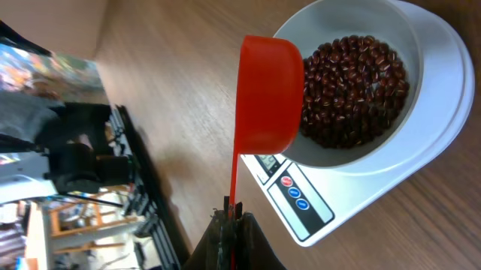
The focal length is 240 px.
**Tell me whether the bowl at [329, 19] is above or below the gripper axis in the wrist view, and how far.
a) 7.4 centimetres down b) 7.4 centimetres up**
b

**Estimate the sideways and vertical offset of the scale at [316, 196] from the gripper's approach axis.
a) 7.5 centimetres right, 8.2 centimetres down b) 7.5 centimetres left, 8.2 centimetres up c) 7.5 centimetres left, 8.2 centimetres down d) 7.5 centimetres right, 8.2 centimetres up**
a

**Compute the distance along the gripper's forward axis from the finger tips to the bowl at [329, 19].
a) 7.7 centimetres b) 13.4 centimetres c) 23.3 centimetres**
b

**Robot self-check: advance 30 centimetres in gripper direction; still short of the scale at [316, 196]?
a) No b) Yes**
a

